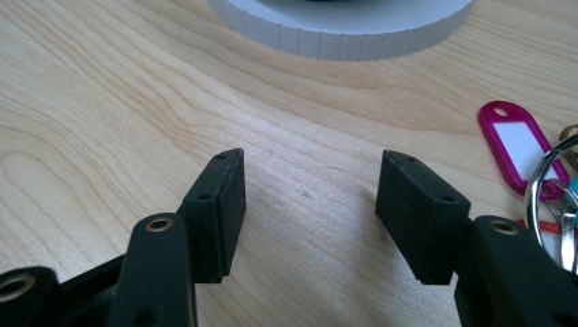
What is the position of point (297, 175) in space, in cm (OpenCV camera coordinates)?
(0.4, 0.5, 11.5)

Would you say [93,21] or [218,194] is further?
[93,21]

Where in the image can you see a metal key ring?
(550, 205)

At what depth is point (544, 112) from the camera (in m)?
0.132

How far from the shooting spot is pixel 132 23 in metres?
0.160

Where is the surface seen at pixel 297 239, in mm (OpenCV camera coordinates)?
(3, 26, 103)

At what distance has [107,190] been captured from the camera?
4.39 inches

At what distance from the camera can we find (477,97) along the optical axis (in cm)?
13.6

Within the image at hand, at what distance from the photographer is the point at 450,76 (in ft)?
0.465

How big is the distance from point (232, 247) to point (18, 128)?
117 mm

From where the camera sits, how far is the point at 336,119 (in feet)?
0.422

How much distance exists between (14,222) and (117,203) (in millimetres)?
36

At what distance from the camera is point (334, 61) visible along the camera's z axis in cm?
14.6

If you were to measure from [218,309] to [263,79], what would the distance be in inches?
3.87

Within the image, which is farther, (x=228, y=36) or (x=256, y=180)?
(x=228, y=36)

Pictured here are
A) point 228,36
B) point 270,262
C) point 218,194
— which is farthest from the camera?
point 228,36

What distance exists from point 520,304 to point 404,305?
5.2cm

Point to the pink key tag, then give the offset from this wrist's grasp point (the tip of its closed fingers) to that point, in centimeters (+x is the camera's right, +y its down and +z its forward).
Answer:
(518, 146), offset (8.4, -1.3, 0.6)

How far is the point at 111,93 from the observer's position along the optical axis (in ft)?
0.444
